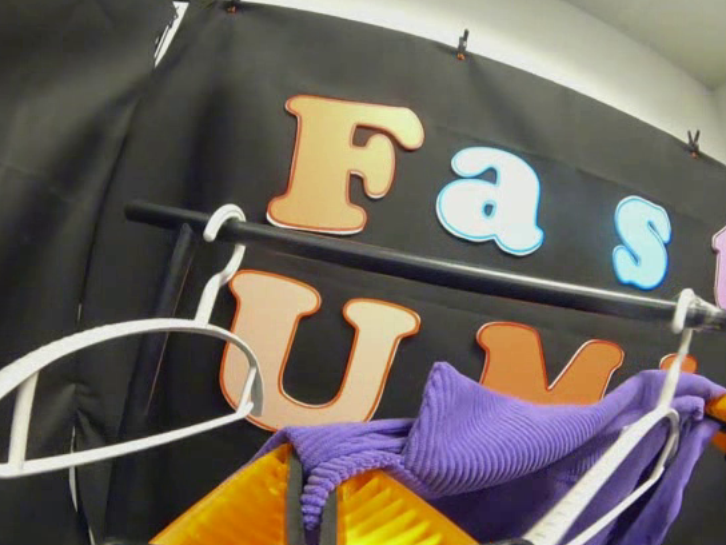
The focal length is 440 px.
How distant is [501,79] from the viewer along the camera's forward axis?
83.8 cm

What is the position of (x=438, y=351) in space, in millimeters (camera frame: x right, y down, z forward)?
(124, 147, 675)

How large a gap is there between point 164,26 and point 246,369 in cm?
86.1

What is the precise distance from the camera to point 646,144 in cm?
84.3

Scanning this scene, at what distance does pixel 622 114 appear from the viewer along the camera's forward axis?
33.80 inches

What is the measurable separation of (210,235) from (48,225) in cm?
48.3

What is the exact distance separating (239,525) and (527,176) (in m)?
0.84

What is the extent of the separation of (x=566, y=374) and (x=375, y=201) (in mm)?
500

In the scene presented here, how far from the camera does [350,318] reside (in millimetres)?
665

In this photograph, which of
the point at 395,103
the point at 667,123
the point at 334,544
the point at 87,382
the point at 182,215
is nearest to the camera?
the point at 334,544

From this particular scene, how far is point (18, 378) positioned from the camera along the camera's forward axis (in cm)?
11.7

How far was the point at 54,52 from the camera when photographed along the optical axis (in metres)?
0.45

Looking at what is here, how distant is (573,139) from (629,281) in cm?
36.5

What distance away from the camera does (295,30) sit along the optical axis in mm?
794

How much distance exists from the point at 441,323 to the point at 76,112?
28.79 inches

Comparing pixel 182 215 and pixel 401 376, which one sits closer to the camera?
pixel 182 215

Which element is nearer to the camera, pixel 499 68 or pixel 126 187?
pixel 126 187

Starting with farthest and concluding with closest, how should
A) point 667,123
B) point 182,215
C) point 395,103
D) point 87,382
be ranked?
point 667,123 > point 395,103 > point 87,382 > point 182,215

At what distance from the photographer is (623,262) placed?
76.3 cm

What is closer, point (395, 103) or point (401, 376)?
point (401, 376)

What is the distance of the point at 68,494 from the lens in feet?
1.85

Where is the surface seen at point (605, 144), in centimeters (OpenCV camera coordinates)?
(56.8, -31.5, 82.9)

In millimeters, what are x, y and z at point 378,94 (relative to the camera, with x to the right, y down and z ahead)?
(38, -402, 784)
